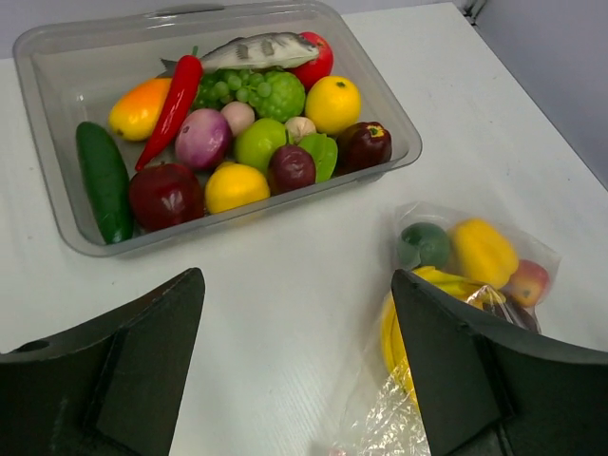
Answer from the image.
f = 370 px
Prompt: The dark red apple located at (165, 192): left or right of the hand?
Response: left

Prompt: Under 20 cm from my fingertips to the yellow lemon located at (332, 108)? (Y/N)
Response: N

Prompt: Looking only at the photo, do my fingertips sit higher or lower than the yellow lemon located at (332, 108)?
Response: lower

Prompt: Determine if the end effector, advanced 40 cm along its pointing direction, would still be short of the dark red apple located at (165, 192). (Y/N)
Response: N

